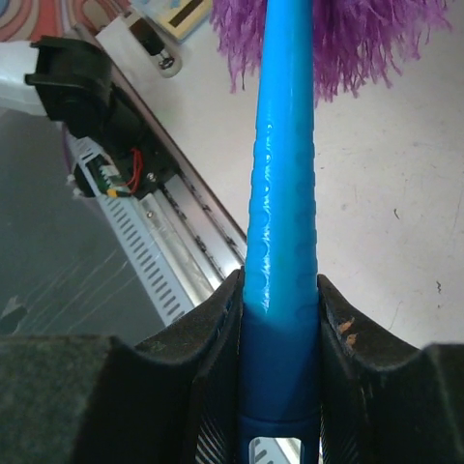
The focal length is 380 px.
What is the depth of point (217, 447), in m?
0.08
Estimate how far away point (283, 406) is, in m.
0.10
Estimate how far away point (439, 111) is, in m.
0.41
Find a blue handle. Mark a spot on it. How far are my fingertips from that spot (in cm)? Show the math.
Where the fingertips would meet: pixel (281, 280), depth: about 14.9 cm
Blue handle: pixel (278, 355), depth: about 10.1 cm
Ahead = object depth - fingertip depth = 10.1 - 14.9 = -4.8 cm
Right of the fingertips: about 0.0 cm
Down from the fingertips: about 1.4 cm
Total distance = sqrt(ahead^2 + right^2 + down^2) = sqrt((-4.8)^2 + 0.0^2 + 1.4^2) = 5.0 cm
